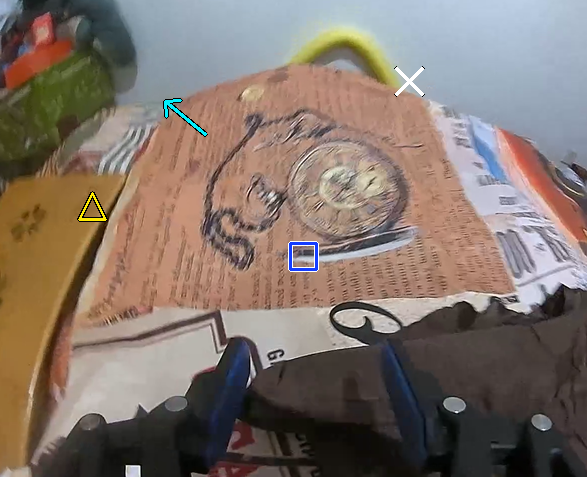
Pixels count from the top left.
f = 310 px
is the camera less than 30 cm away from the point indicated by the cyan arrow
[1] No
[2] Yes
1
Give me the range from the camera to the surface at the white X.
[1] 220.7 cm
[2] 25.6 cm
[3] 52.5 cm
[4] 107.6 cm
4
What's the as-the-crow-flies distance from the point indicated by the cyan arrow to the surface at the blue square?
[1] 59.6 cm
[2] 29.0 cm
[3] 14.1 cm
1
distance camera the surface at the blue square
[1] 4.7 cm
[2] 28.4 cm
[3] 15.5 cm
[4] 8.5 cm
2
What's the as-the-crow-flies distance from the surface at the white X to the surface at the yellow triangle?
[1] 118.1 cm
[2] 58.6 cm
1
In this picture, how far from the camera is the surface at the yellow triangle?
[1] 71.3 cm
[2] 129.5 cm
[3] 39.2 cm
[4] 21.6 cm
3
